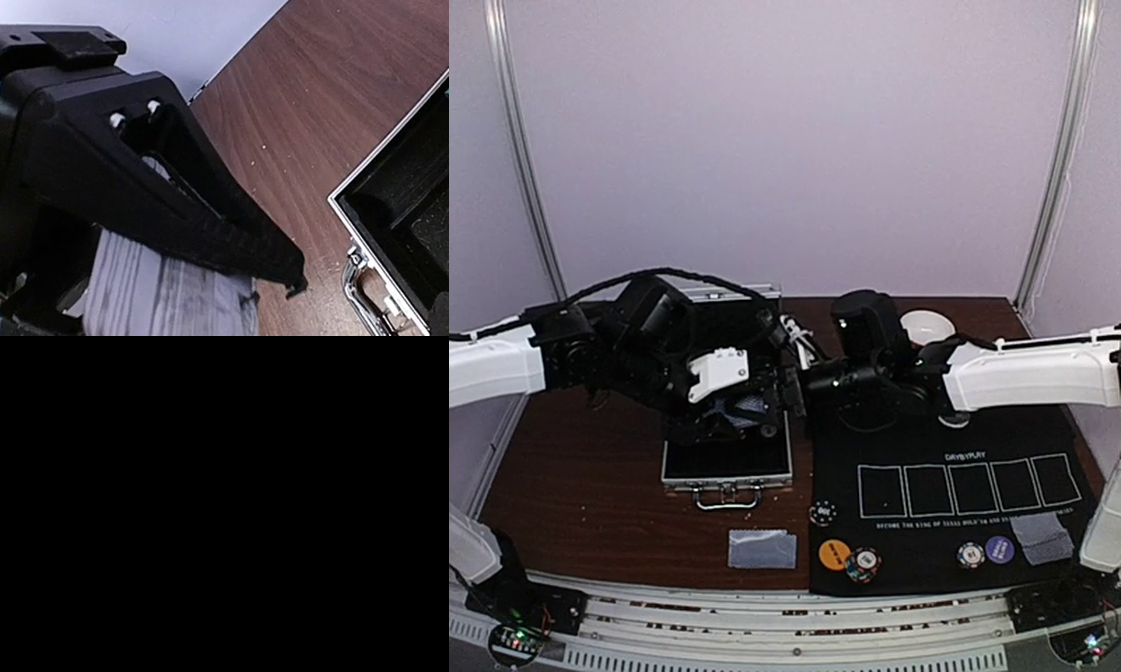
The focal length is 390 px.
How far does the hand need to go straight ahead to be even with the case @ (360, 222)? (in centimeters) Roughly is fine. 15 centimeters
In the left-right direction, how far is the case @ (360, 222) from the fingers? (in centimeters) Roughly is fine. right: 6 centimeters
